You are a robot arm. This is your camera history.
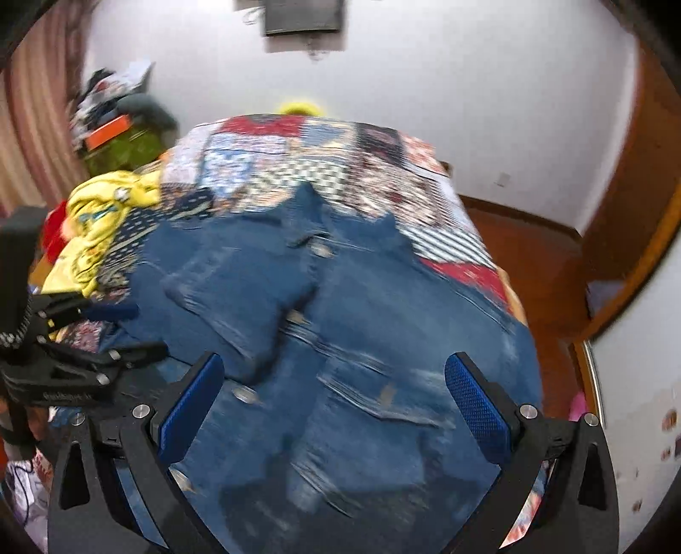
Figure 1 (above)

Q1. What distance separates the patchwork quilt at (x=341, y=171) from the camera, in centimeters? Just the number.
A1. 50.7

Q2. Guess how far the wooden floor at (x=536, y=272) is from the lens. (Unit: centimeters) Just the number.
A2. 114.4

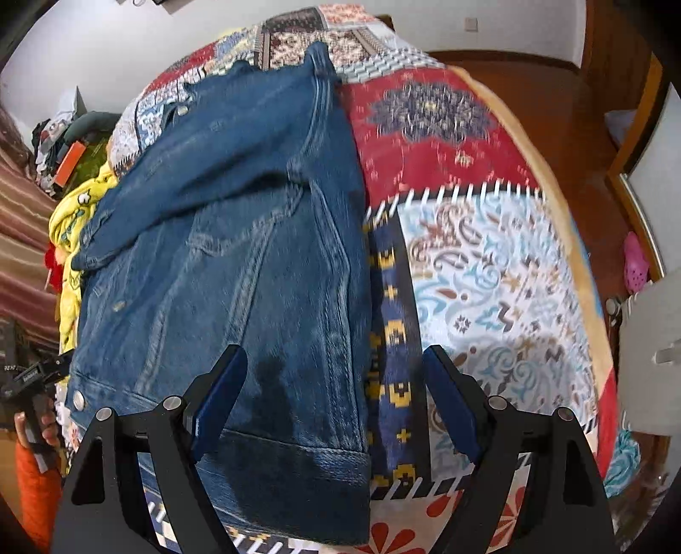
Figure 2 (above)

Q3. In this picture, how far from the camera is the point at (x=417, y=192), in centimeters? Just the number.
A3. 15.4

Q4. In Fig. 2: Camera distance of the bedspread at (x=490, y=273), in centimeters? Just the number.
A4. 12.3

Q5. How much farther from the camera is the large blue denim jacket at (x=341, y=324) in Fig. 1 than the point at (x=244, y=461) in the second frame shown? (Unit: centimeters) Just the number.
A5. 19.2

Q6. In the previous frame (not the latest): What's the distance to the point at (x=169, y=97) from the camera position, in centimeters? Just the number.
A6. 112.3

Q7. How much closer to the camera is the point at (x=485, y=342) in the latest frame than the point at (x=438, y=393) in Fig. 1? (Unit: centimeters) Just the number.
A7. 11.1

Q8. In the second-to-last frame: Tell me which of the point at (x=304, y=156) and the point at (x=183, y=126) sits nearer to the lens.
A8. point at (x=304, y=156)

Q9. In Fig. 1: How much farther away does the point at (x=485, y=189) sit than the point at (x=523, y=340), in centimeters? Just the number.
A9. 113.4

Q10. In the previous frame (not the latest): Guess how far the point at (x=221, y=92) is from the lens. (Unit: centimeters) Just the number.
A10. 113.6

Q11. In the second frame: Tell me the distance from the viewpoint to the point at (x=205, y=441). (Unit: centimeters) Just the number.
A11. 6.3

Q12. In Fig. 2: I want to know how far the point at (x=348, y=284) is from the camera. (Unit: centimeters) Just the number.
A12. 12.9

